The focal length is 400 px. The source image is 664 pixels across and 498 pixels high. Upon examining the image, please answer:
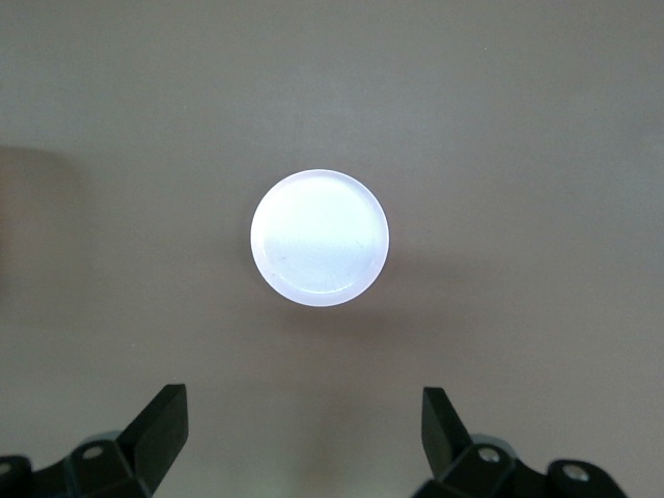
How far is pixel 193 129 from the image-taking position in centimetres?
53.3

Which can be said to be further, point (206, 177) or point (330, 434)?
point (330, 434)

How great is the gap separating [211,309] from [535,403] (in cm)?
48.9

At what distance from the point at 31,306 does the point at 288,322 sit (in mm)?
380

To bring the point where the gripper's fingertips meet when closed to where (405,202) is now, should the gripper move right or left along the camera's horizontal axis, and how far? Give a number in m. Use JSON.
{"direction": "right", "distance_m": 0.106}

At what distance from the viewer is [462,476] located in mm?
97

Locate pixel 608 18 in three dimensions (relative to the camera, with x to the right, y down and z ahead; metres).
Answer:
(0.339, -0.288, 0.494)

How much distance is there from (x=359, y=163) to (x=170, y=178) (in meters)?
0.258

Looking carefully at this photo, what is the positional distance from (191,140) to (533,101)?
1.480 feet

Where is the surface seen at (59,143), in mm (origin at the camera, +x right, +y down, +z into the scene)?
(-375, -146, 543)

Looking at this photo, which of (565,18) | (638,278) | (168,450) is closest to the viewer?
(168,450)

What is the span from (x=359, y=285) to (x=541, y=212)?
263 millimetres

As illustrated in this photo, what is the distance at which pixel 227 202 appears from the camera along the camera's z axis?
0.549m

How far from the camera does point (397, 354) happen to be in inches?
22.63

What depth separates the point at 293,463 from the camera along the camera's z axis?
60.9 cm

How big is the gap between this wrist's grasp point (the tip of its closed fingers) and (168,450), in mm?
55

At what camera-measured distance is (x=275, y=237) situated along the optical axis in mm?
549

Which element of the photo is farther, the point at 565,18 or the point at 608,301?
the point at 608,301

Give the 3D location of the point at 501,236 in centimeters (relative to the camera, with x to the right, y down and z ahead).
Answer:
(22.6, -2.0, 54.3)

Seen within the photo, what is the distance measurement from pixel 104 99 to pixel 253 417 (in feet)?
1.620

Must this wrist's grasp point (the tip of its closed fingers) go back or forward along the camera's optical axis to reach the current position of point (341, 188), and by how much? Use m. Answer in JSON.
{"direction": "forward", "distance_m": 0.371}

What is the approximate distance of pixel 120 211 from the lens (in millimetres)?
555

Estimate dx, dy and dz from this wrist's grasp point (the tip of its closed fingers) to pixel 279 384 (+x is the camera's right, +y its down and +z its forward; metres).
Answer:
(-0.070, 0.137, 0.425)

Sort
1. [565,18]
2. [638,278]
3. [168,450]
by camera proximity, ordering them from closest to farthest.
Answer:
[168,450]
[565,18]
[638,278]

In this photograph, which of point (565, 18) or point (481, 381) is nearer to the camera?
point (565, 18)

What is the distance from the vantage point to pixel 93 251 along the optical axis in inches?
22.30

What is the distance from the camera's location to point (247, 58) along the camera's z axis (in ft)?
1.692
